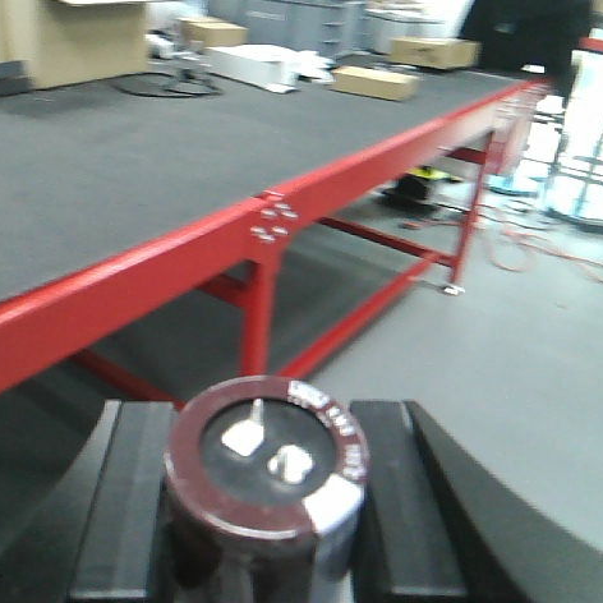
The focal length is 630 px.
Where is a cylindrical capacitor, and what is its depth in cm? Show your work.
Position in the image: (267, 459)
Edges: (167, 489), (363, 489)
Span in the image = 363 - 167 = 196 px
True span ~ 2.8 cm
Depth = focal length * true span / span in the image = 630 * 2.8 / 196 = 9.0 cm
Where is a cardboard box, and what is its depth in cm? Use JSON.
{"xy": [367, 82], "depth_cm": 165.1}
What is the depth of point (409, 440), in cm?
10.7
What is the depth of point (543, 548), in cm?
7.5
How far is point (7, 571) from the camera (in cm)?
7.7
